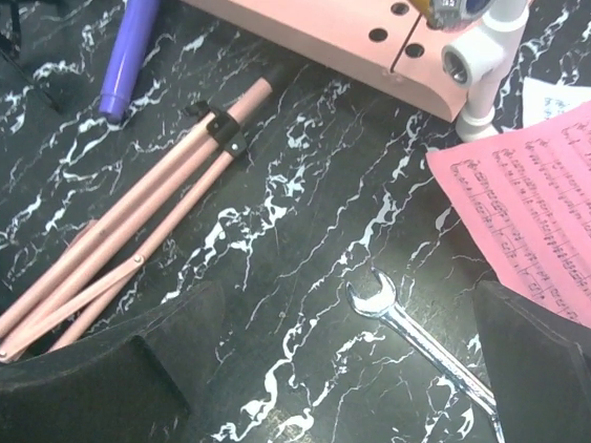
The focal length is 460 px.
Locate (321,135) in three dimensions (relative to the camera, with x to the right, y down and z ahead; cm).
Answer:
(3.1, -9.5, 51.0)

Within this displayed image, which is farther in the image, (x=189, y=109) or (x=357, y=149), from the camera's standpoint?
(x=189, y=109)

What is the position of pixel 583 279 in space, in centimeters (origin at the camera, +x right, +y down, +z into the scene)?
(25.3, 5.1, 36.9)

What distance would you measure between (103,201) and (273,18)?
0.273m

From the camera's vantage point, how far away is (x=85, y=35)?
24.44 inches

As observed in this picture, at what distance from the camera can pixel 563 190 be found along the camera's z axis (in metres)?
0.418

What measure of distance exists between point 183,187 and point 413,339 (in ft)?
0.975

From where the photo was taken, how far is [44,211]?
0.549 m

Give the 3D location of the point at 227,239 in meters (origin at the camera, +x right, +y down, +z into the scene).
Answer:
(-0.070, 0.020, 0.494)

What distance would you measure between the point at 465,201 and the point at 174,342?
0.332 m

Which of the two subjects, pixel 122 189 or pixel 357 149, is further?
pixel 122 189

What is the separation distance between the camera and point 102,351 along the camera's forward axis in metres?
0.093

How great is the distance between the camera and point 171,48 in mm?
588

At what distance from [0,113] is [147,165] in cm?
21.4

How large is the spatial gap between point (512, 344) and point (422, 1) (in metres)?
0.142

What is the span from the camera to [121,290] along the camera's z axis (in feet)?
1.644

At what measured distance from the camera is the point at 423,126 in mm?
490

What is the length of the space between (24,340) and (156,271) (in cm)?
13.1

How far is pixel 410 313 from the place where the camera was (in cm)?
43.1

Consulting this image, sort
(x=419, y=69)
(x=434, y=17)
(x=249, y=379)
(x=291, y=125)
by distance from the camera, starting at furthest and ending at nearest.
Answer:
(x=291, y=125), (x=249, y=379), (x=419, y=69), (x=434, y=17)

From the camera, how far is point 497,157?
419 mm

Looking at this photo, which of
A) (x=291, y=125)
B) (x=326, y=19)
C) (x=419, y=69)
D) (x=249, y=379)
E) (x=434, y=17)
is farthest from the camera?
(x=291, y=125)

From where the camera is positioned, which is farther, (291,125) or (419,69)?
(291,125)
